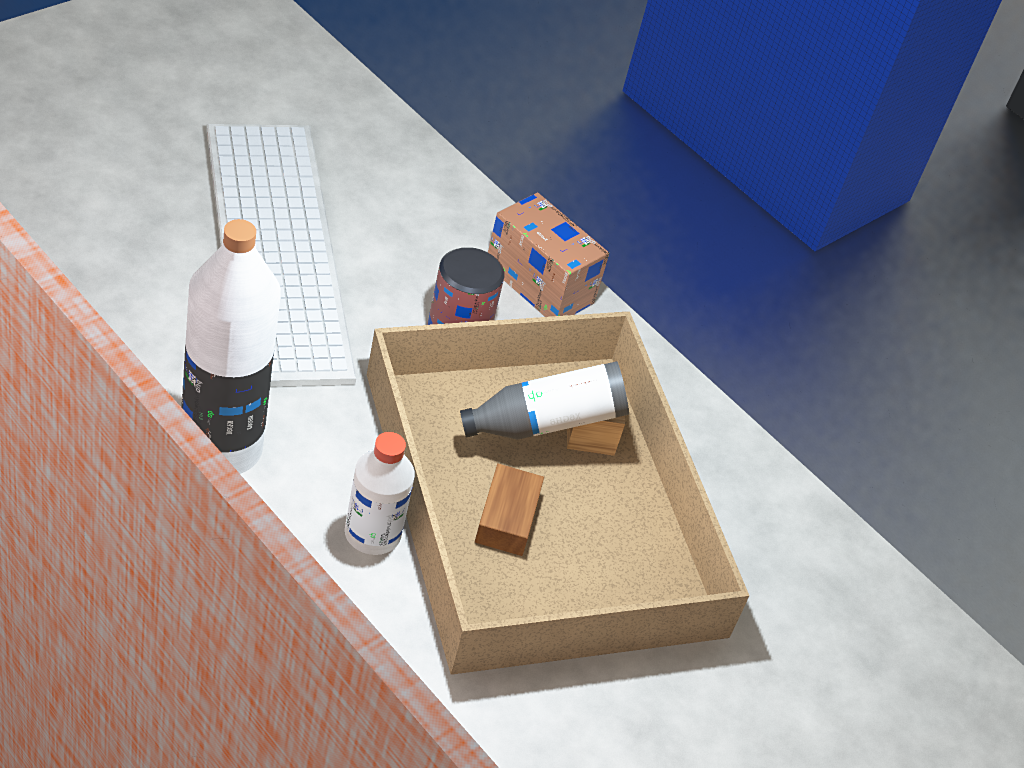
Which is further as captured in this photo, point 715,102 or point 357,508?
point 715,102

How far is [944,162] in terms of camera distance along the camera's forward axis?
346.9cm

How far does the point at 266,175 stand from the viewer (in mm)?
2128

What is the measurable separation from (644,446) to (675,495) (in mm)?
88

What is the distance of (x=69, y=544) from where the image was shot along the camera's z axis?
1.390m

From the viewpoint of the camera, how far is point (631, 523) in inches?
73.72

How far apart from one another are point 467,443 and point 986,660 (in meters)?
0.599

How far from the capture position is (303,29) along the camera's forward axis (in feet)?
7.751

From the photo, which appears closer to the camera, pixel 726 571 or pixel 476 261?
pixel 726 571

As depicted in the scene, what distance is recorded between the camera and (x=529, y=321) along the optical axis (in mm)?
1951

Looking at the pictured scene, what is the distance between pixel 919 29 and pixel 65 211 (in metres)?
1.507

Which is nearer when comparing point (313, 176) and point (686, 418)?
point (686, 418)

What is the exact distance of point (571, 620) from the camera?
5.538ft

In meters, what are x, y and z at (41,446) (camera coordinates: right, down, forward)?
(-0.365, 0.048, 1.348)

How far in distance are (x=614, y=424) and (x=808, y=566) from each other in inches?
10.21

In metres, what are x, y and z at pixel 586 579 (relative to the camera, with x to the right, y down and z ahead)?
(0.078, 0.204, 1.810)

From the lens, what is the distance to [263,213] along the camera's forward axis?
207.7 cm
